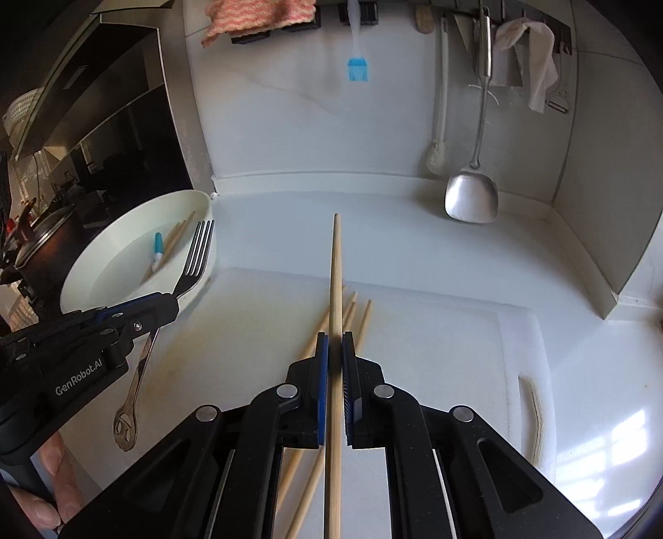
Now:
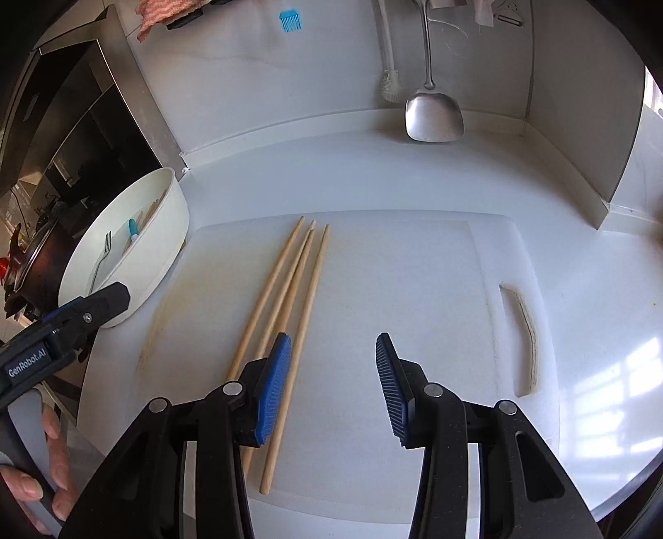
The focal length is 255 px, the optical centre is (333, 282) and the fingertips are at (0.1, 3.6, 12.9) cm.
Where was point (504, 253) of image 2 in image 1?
[524, 343]
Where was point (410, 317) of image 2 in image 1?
[438, 398]
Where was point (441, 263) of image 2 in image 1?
[470, 351]
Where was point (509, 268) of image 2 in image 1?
[527, 359]
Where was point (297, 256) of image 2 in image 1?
[339, 326]
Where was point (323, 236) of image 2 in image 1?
[365, 312]
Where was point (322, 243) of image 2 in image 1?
[364, 318]
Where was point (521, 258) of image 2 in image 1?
[538, 350]
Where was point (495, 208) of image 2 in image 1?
[520, 299]
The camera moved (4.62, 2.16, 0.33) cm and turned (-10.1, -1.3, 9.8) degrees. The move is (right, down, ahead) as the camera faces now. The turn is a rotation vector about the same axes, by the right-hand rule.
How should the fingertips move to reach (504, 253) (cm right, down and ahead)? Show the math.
Match in image 1: (524, 343)
Lens distortion: too large to triangulate
Depth ~ 20.1 cm
Right of the camera ~ 16.2 cm
Down from the camera ~ -2.8 cm
From the fingertips = (right, down, depth) - fingertips = (16.2, -2.8, 20.1) - (0.1, 3.6, 12.9) = (16.1, -6.4, 7.2) cm
If I closed now, would that point be between the fingertips? no
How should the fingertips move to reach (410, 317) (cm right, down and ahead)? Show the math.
Match in image 1: (438, 398)
Lens distortion: too large to triangulate
Depth ~ 18.6 cm
Right of the camera ~ 5.8 cm
Down from the camera ~ 2.7 cm
From the fingertips = (right, down, depth) - fingertips = (5.8, 2.7, 18.6) - (0.1, 3.6, 12.9) = (5.7, -0.9, 5.7) cm
If I closed now, would that point be between the fingertips? no
